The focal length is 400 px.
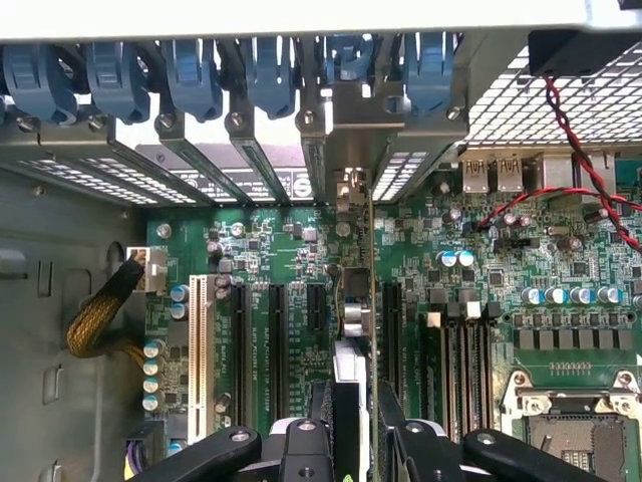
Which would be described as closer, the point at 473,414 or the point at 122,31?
the point at 122,31

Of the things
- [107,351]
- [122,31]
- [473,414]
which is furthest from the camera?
[473,414]

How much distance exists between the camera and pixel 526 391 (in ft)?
0.683

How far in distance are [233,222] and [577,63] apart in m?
0.175

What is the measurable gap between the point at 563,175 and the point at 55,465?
259mm

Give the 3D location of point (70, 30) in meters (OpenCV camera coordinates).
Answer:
(-0.046, -0.039, 0.071)

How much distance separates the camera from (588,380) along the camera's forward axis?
0.210 m

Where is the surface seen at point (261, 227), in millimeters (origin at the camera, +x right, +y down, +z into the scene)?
(-33, -10, 222)

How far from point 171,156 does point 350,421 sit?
0.109 metres

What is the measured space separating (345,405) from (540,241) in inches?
5.96

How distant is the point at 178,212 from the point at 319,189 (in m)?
0.091

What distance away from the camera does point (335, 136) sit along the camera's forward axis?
114 millimetres

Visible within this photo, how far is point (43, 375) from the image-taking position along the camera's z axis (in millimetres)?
153

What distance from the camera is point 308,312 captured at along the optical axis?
0.212 metres

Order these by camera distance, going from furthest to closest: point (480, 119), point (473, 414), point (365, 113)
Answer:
1. point (473, 414)
2. point (480, 119)
3. point (365, 113)

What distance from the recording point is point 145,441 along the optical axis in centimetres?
19.2

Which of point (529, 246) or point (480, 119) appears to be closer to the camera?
point (480, 119)

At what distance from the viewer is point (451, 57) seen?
96 mm

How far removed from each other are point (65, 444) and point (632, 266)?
0.292 metres

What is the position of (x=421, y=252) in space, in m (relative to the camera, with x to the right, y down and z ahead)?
(0.056, 0.004, 0.218)

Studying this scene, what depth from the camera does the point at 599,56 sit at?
0.083 m

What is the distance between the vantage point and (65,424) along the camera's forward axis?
16.4 centimetres
